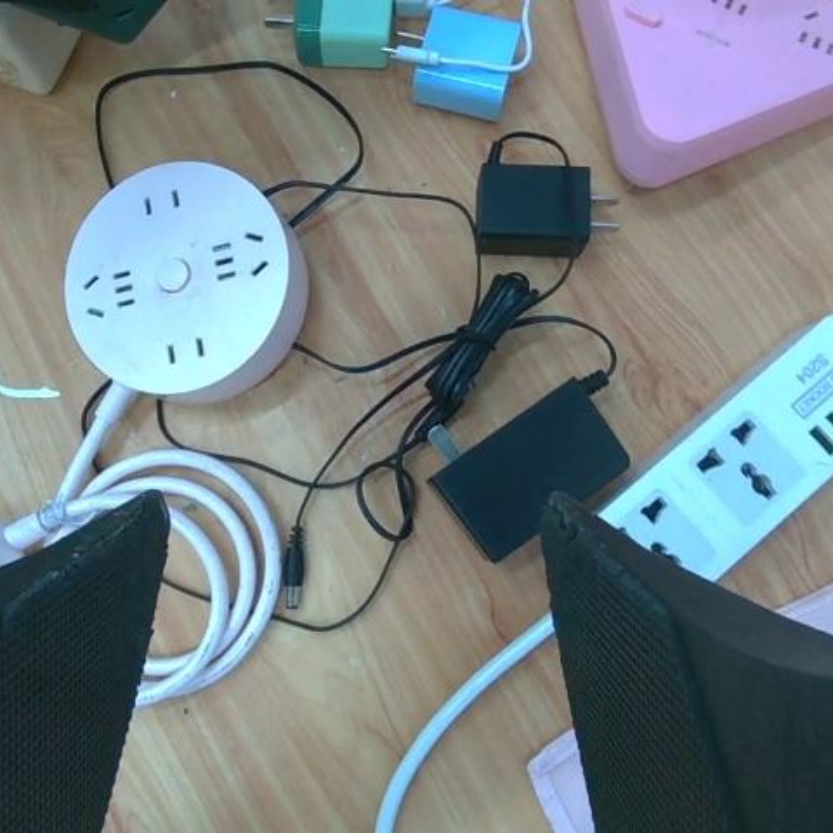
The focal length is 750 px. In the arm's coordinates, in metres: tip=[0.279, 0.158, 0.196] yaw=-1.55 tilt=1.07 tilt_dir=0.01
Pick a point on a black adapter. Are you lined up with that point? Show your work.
Black adapter: at (556, 452)
Spot straight below the gripper: (365, 539)
Gap right in the image: about 0.077 m
Gap up in the image: about 0.033 m
Image right, in the arm's axes = (cos(yaw), sin(yaw)) = (cos(-1.55), sin(-1.55)) = (0.021, -1.000)
Image up, in the arm's axes = (-sin(yaw), cos(yaw)) = (1.000, 0.021)
Move = gap right * image right + gap up * image up = 0.077 * (0.021, -1.000) + 0.033 * (1.000, 0.021) = (0.035, -0.076) m
New position = tip + move = (0.279, 0.158) + (0.035, -0.076) = (0.314, 0.082) m
Distance to move = sqrt(0.035^2 + (-0.076)^2) = 0.084 m
Lined up (within 0.02 m)? 0.084 >= 0.02, so no
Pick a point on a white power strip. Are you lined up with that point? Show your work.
White power strip: at (826, 391)
Spot straight below the gripper: (365, 539)
Gap right in the image: about 0.188 m
Gap up in the image: about 0.058 m
Image right, in the arm's axes = (cos(yaw), sin(yaw)) = (cos(-1.55), sin(-1.55)) = (0.021, -1.000)
Image up, in the arm's axes = (-sin(yaw), cos(yaw)) = (1.000, 0.021)
Move = gap right * image right + gap up * image up = 0.188 * (0.021, -1.000) + 0.058 * (1.000, 0.021) = (0.062, -0.187) m
New position = tip + move = (0.279, 0.158) + (0.062, -0.187) = (0.341, -0.029) m
Distance to move = sqrt(0.062^2 + (-0.187)^2) = 0.197 m
Lined up (within 0.02 m)? 0.197 >= 0.02, so no
